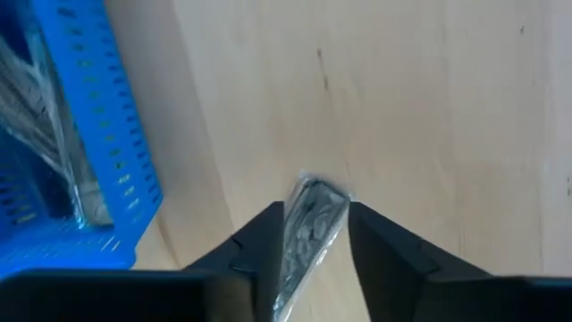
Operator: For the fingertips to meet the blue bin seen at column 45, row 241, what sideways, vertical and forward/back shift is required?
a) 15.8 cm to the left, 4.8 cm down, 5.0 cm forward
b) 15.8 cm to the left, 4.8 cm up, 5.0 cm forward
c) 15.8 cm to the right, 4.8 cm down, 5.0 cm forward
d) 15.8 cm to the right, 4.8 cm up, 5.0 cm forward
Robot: a) 15.8 cm to the left, 4.8 cm down, 5.0 cm forward
